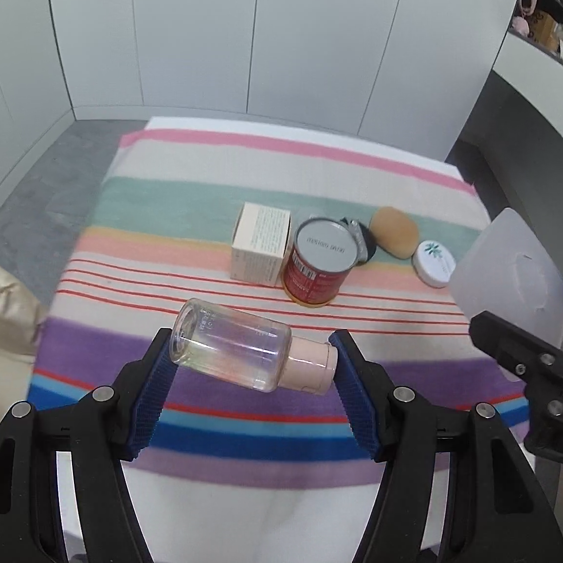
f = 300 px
Operator: Between the pink cap at x=308, y=371 and the cardboard box at x=260, y=239, which one has the shorter length in reality?
Robot: The pink cap.
Operator: Looking at this image, is the cardboard box at x=260, y=239 placed to the right or the left of the striped cloth at x=152, y=247?
Robot: Right.
Operator: Going by the photo, to move the striped cloth at x=152, y=247 to where the pink cap at x=308, y=371 is, would you go right or left?
Robot: Right.
Operator: compared to the cardboard box at x=260, y=239, is the pink cap at x=308, y=371 closer to or farther from the camera?
Robot: Closer.
Operator: If someone slid the striped cloth at x=152, y=247 over to the pink cap at x=308, y=371, would it travel up or down in the frame?
Robot: Down.
Operator: If someone dragged the pink cap at x=308, y=371 to the striped cloth at x=152, y=247, would that drag bring the object closer to the camera or farther from it?
Robot: Farther.
Operator: In the camera image, is the cardboard box at x=260, y=239 up or down from the pink cap at x=308, y=371?
Robot: Up.
